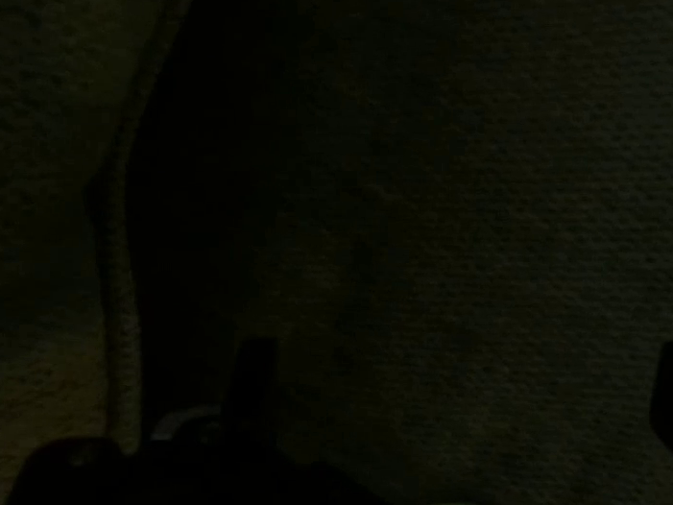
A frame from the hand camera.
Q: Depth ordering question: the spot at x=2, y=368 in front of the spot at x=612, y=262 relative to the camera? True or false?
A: True
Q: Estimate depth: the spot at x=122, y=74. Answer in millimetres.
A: Approximately 151 mm.
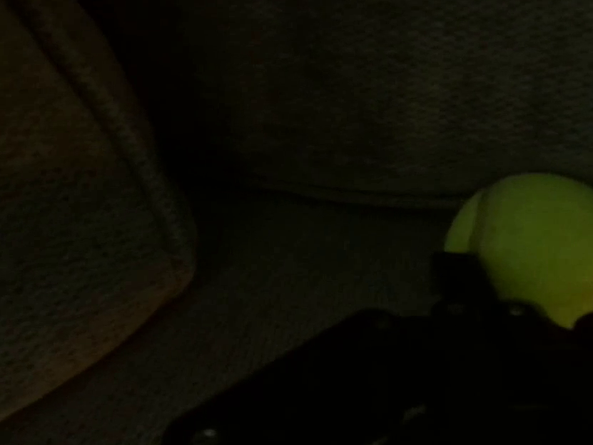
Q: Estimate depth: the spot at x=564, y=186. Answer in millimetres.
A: Approximately 156 mm.
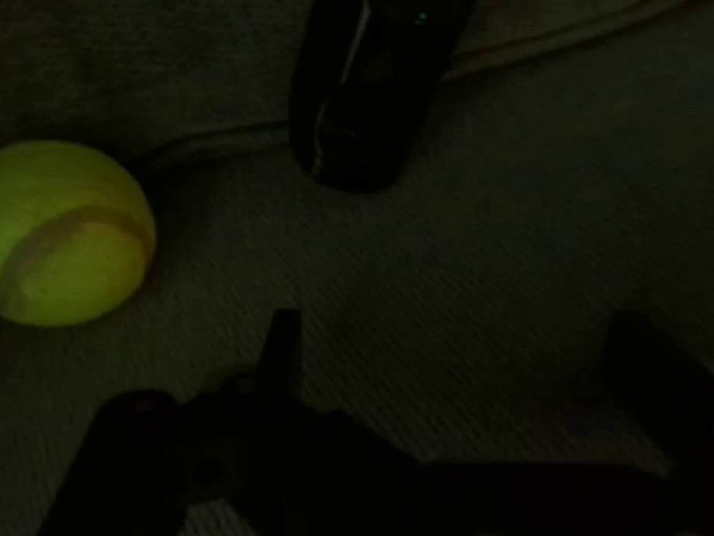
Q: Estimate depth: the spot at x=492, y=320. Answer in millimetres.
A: Approximately 172 mm.
